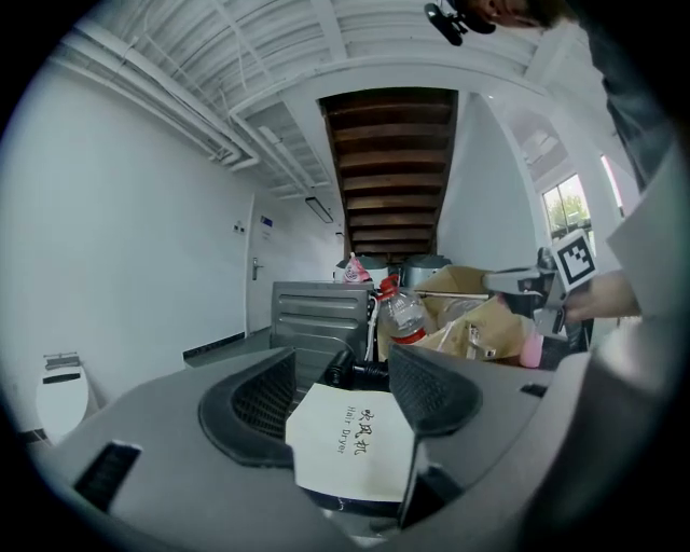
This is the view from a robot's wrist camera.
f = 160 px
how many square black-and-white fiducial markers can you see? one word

One

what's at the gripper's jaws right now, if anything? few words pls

black object and a handwritten paper label

nearer the camera? pixel (356, 161) or pixel (311, 363)

Pixel (311, 363).

What depth does the camera see the hair dryer @ (355, 371) at in meters?

0.44 m or so.

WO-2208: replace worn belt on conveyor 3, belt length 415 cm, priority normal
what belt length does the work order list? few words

415 cm

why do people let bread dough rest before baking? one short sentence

Resting gives the yeast time to make gas so the dough rises.

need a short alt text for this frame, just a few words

Gripper view of clutter beneath a staircase

What's the depth of pixel (386, 122) in this frame in meters?

It's about 1.24 m away.

how far away is pixel (274, 265) from the camera in this shot
In meters, please.

It's 2.66 m away.

